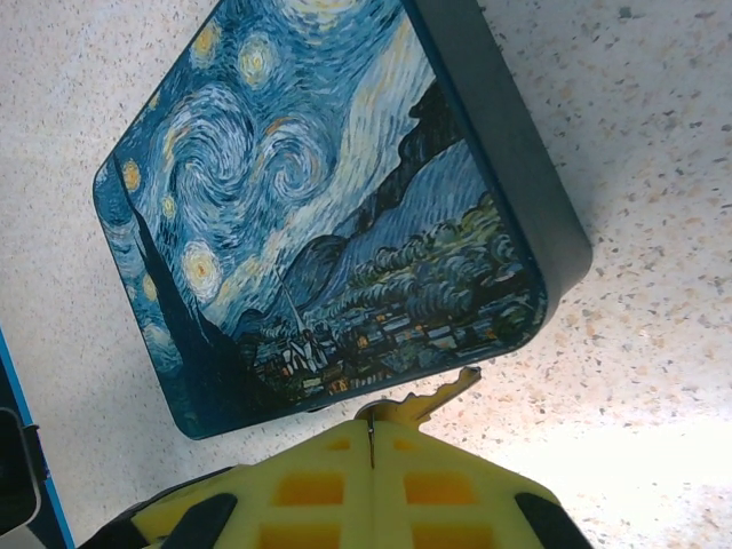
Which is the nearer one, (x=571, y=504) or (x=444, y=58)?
(x=444, y=58)

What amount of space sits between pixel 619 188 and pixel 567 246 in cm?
3.7

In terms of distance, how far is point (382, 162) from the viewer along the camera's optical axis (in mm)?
114

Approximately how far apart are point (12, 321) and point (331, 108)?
1.995 feet

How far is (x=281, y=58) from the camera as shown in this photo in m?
0.127

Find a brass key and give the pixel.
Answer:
(421, 400)

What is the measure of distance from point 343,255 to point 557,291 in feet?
0.186

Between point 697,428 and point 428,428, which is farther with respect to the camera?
point 428,428

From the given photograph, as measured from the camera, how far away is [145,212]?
7.18 inches

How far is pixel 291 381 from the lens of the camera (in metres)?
0.148

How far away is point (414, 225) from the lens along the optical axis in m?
0.112

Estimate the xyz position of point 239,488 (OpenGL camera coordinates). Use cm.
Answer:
(-1.9, -3.1, -6.5)

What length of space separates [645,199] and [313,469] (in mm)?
137

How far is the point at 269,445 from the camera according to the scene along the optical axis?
28.5 centimetres

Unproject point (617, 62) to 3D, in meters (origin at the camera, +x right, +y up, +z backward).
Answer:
(0.081, 0.070, -0.144)

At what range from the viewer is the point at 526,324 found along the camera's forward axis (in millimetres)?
100

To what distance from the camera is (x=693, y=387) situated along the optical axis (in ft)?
0.482

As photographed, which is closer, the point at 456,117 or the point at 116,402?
the point at 456,117
